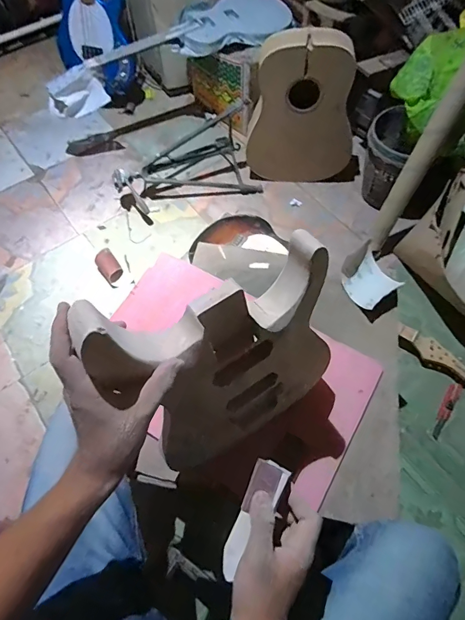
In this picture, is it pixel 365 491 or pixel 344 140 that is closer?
pixel 365 491

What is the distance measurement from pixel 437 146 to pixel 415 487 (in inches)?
36.00

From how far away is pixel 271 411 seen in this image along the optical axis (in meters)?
0.604

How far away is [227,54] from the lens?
139.8 centimetres

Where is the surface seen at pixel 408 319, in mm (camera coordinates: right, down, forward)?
(565, 31, 1220)

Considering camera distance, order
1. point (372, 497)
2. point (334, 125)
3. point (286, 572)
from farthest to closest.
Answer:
1. point (334, 125)
2. point (372, 497)
3. point (286, 572)

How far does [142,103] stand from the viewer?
1.714m

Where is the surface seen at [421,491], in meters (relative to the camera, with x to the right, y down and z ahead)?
(0.491, 0.474, 0.992)

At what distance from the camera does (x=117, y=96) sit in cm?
161.8

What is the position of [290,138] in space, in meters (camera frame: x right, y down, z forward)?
(0.205, -0.603, 1.341)

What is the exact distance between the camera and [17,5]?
72.50 inches

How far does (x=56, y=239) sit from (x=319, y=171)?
1.018 metres

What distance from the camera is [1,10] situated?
182.2 centimetres

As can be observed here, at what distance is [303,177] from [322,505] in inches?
46.85

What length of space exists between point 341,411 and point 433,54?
104.3 centimetres

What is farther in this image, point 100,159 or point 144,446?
point 100,159

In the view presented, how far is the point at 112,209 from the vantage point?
4.782ft

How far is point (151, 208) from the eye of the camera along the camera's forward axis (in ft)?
4.737

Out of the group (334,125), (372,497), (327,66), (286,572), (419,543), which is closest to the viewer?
(286,572)

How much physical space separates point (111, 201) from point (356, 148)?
1022 millimetres

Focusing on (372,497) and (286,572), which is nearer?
(286,572)

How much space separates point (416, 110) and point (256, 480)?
1.128 meters

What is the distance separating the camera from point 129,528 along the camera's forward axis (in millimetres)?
535
